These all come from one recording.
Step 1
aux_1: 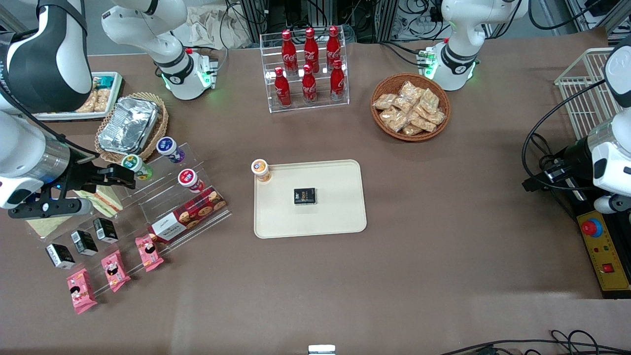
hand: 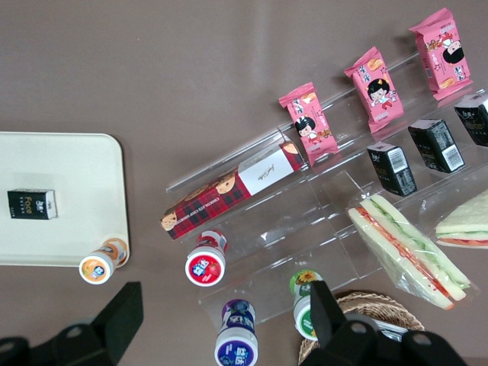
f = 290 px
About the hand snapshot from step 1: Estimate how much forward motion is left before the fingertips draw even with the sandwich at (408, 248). 19.2 centimeters.
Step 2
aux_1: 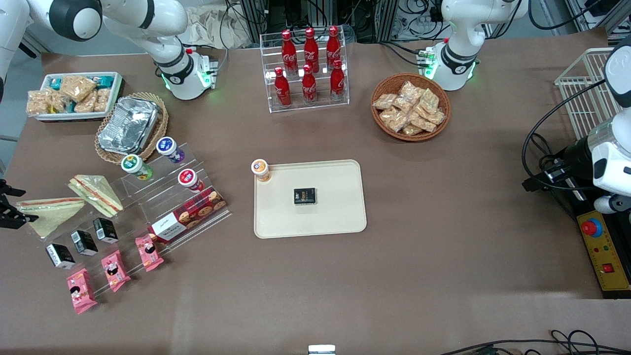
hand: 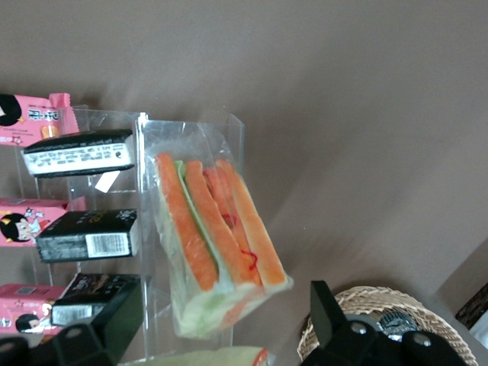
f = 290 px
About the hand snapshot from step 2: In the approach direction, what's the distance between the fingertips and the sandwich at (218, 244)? 0.7 centimeters.
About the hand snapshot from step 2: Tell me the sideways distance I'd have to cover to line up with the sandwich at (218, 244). Left 0.6 centimeters.
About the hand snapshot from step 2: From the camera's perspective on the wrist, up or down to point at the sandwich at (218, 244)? Up.
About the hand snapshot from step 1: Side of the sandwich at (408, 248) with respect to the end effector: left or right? Right.
